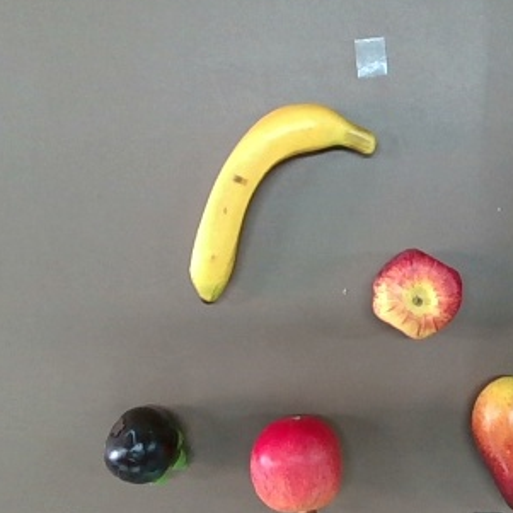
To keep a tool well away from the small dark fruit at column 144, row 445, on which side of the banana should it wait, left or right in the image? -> Right.
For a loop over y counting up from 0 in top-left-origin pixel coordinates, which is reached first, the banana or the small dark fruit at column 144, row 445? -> The banana.
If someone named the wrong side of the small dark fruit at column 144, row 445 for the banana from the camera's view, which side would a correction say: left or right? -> Right.
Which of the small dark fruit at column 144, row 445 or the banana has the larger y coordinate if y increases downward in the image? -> The small dark fruit.
